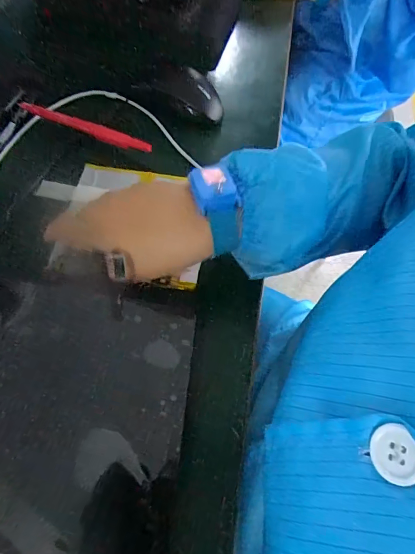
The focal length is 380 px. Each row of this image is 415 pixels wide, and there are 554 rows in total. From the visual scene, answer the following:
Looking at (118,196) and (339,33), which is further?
(339,33)

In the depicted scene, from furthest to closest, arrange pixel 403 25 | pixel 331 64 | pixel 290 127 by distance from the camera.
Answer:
1. pixel 290 127
2. pixel 331 64
3. pixel 403 25

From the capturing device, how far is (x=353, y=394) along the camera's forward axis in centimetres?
24.6

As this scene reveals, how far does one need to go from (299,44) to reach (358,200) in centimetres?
51.5

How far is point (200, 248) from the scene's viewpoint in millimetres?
263

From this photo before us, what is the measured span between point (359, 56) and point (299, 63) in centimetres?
10.4

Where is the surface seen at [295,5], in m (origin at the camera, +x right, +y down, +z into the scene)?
(0.137, -0.421, 0.583)

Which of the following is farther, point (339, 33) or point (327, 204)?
point (339, 33)

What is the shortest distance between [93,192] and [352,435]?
0.967 feet

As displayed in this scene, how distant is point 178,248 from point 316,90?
0.621 metres

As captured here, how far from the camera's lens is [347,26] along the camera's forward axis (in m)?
0.590

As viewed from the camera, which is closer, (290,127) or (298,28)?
(298,28)

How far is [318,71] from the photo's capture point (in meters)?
0.701

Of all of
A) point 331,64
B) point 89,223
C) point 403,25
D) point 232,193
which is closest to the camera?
point 232,193

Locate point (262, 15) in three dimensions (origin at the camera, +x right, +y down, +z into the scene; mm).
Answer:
(85, -399, 574)

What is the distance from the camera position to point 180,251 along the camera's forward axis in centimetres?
26.5

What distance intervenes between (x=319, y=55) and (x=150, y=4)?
1.224 ft

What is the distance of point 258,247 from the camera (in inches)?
10.40

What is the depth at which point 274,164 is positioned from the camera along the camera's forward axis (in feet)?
0.841

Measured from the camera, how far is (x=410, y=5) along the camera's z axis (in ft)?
1.790

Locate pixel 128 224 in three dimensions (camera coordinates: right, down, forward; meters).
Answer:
(-0.055, -0.037, 0.262)

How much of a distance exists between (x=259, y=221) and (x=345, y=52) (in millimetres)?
586

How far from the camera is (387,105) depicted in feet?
2.479
